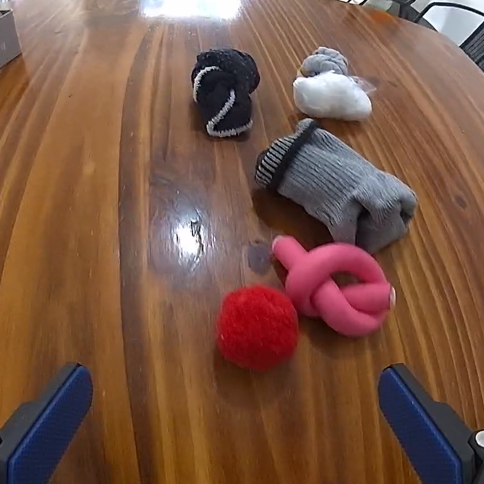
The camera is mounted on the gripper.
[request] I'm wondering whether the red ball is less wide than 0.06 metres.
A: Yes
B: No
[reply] A
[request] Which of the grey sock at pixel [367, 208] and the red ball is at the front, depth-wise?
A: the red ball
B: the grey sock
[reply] A
